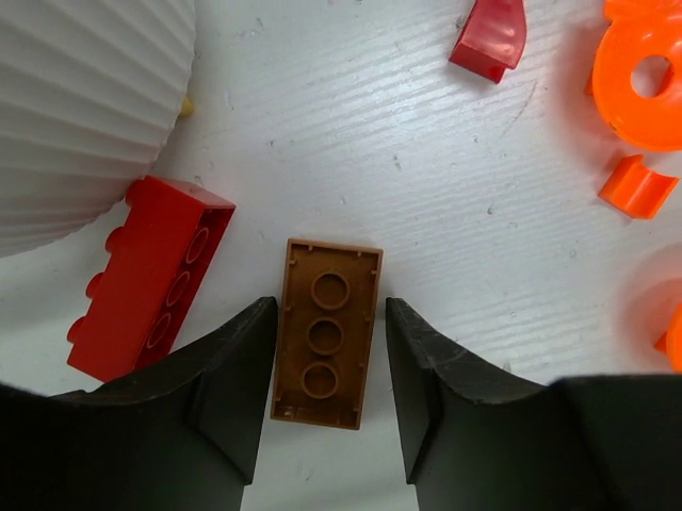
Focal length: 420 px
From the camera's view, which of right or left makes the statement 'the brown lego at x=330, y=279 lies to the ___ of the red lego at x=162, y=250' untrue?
Left
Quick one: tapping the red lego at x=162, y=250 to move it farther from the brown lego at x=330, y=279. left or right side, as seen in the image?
Right
